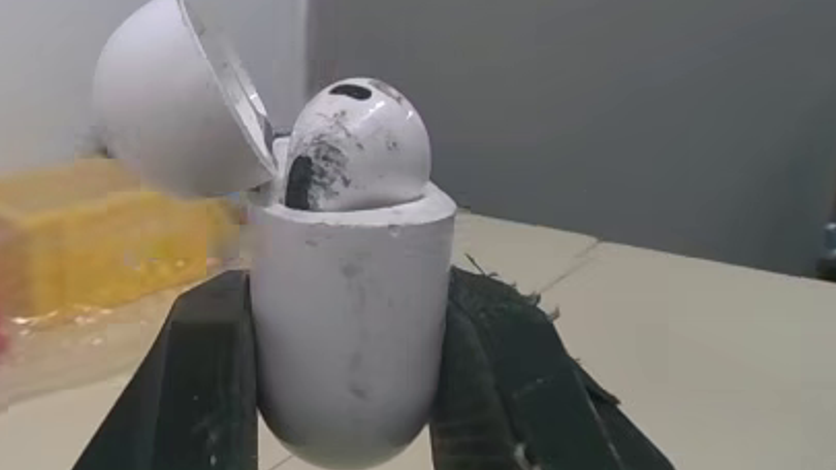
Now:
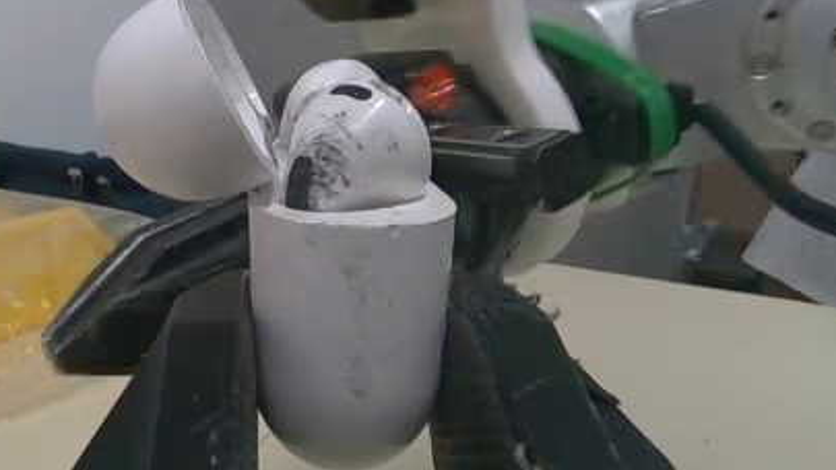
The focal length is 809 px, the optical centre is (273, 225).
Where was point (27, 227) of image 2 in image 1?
[149, 197]
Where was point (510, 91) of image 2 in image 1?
moved
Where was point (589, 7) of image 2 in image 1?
moved
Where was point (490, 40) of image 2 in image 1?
moved
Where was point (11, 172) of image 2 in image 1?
hidden
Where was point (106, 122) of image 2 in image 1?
moved
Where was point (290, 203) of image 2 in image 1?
on the gripper
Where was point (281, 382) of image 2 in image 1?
on the gripper
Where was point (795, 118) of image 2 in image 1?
out of view
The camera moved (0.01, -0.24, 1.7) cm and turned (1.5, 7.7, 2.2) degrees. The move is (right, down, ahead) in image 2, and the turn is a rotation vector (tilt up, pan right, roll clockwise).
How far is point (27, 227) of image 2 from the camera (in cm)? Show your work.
Same point in image 1: (149, 197)
Lens distortion: small
With the camera's turn undone = (149, 197) rotated by (-1.5, -7.7, -2.2) degrees = (34, 225)
Shift in x = 34 - 27 = 7 px, too small to triangulate
Estimated depth ~ 53.4 cm
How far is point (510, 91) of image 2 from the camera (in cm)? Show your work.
Same point in image 1: it moved, so can't triangulate
Estimated depth ~ 17.4 cm
